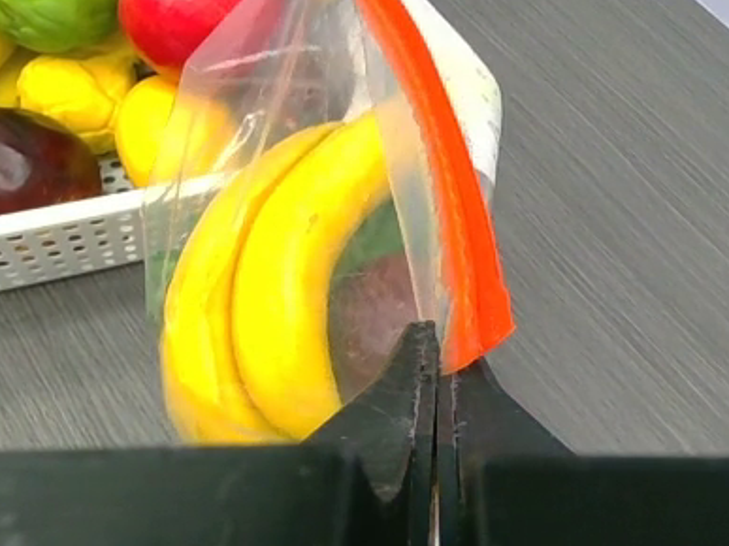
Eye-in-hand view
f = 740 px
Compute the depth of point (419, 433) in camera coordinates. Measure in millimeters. 92 mm, roughly.
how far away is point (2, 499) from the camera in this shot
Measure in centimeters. 4 cm or so.
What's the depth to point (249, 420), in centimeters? Looks like 22 cm.
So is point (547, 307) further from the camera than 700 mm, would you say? No
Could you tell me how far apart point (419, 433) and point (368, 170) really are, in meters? It's about 0.15 m.
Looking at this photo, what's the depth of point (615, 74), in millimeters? 555 mm, roughly.
